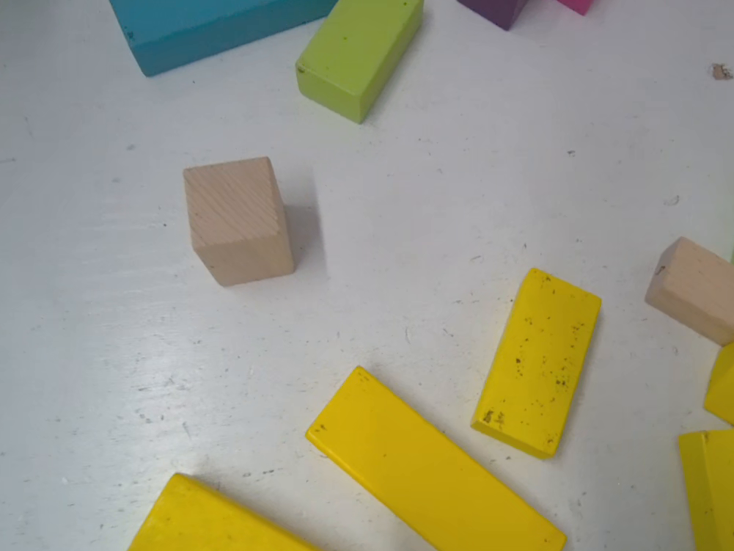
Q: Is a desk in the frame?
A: Yep.
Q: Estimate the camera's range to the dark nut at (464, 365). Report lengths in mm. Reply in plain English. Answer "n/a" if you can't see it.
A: n/a
